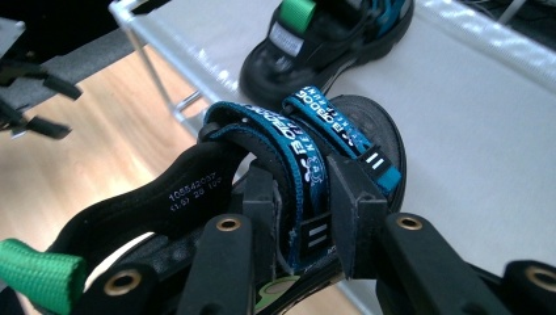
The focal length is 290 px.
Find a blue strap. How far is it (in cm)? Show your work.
Position in the image: (307, 105)
Opposite edges: (294, 94), (393, 188)
Span in pixels = sqrt((393 - 294)**2 + (188 - 94)**2) = 137 px
True span ~ 6.2 cm
Distance from the camera = focal length * true span / span in pixels = 290 * 6.2 / 137 = 13.1 cm
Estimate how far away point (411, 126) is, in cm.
23.6
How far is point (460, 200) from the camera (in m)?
0.206
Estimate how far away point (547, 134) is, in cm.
22.9
